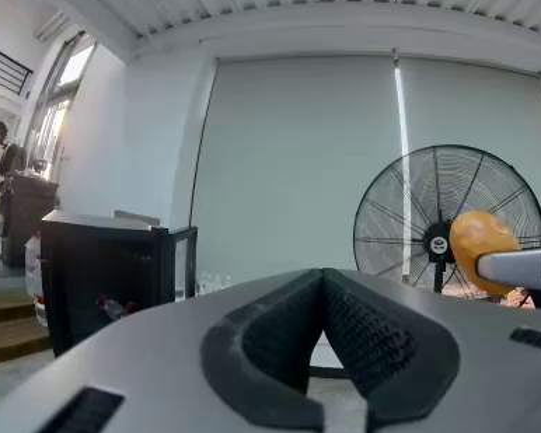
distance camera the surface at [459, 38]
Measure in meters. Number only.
1.02
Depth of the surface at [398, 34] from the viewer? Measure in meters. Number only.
1.25
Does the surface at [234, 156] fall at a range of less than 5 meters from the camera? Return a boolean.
True
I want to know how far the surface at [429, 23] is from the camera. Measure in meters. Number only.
1.04
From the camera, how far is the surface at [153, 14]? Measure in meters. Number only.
1.65
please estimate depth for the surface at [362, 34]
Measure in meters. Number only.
1.37
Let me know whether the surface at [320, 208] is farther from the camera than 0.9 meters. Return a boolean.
True
